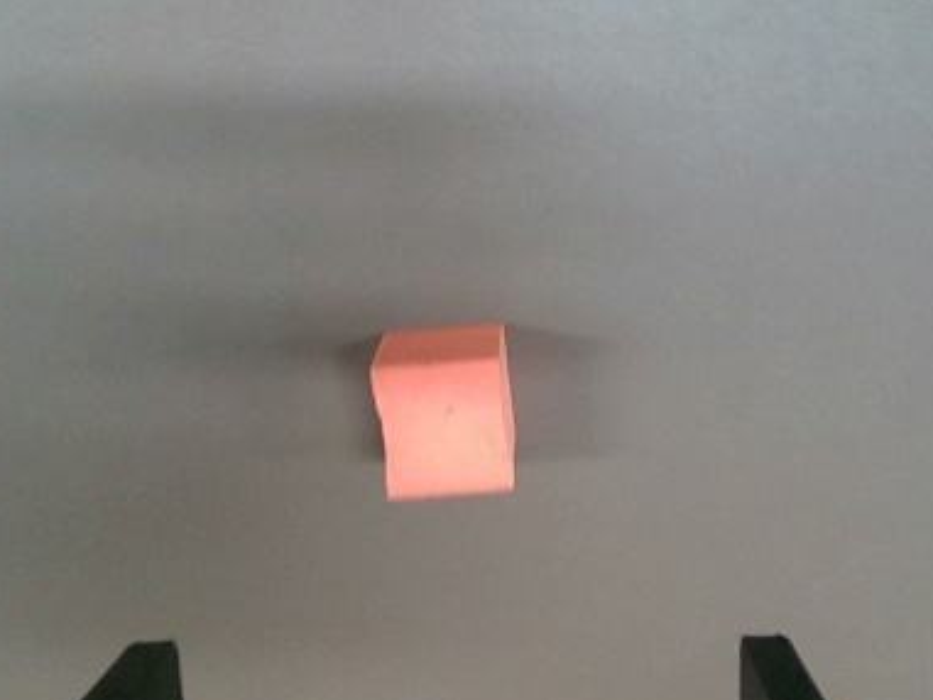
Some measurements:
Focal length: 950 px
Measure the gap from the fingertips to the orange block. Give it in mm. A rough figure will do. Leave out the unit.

261

